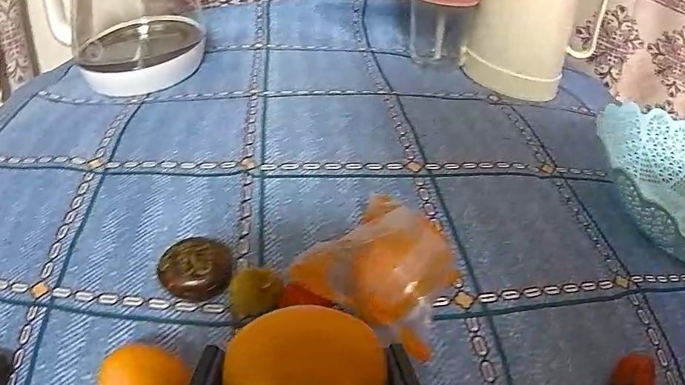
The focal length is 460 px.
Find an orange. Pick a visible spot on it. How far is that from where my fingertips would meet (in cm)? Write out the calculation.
Where the fingertips would meet: at (303, 357), depth ≈ 13.1 cm
Orange: at (302, 371), depth ≈ 9.9 cm
Ahead = object depth - fingertip depth = 9.9 - 13.1 = -3.2 cm
Right of the fingertips ≈ 0.0 cm
Down from the fingertips ≈ -0.5 cm
Total distance = √(ahead² + right² + down²) = √((-3.2)² + 0.0² + (-0.5)²) = 3.2 cm
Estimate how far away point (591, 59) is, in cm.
61.4
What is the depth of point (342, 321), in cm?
11.1
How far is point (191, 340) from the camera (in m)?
0.227
